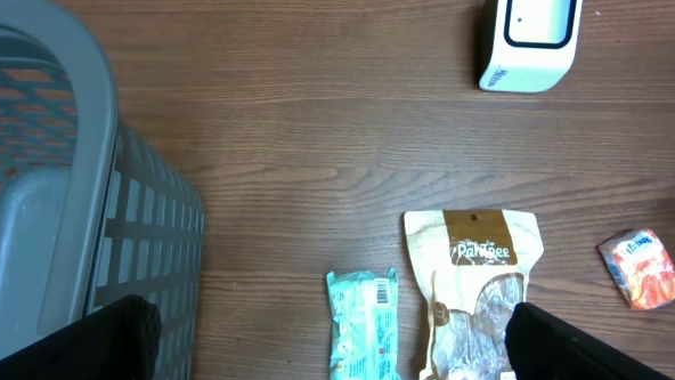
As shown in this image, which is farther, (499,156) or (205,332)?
(499,156)

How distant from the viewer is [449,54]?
467mm

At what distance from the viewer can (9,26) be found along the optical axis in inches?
5.41

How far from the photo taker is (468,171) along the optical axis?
0.44 m

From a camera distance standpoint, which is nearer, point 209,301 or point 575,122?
point 209,301

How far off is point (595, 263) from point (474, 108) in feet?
0.73

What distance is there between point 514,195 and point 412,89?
0.18 m

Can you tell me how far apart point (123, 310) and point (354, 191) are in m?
0.36

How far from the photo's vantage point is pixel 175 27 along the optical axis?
0.47 metres

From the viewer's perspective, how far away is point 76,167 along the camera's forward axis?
13.1cm

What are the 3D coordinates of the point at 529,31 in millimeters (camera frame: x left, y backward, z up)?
(-206, -398, 170)

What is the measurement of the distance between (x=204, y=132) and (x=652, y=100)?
0.55 meters

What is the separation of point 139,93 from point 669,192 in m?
0.65

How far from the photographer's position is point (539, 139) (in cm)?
44.9

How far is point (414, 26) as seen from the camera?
0.47 meters

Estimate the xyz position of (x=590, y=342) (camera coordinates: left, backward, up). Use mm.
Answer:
(-49, -72, -30)

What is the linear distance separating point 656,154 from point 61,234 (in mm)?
580

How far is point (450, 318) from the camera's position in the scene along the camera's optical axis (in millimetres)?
373

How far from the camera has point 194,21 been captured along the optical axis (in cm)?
47.3

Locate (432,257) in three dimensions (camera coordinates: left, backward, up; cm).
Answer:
(-10.0, -39.4, -7.1)
